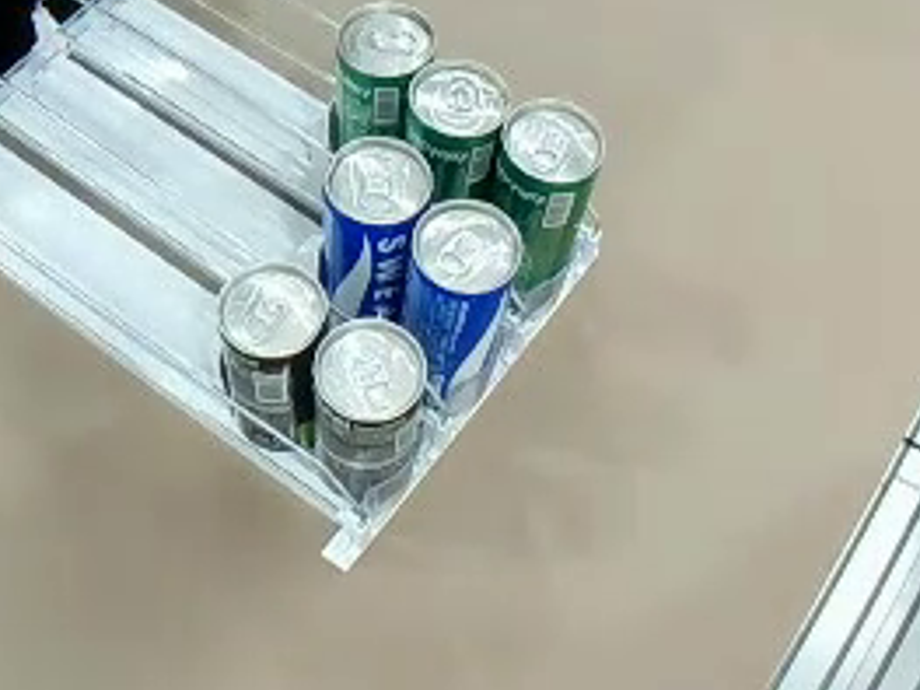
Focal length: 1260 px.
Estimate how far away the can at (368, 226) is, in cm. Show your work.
True size: about 4.1 cm
Opposite edges: (327, 224), (411, 230)
Size in pixels = sqrt((411 - 327)^2 + (230 - 224)^2) = 84 px
Depth = focal length * true size / size in pixels = 1260 * 4.1 / 84 = 61.5 cm
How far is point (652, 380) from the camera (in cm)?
71.8
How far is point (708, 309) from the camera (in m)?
0.741
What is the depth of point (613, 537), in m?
0.676
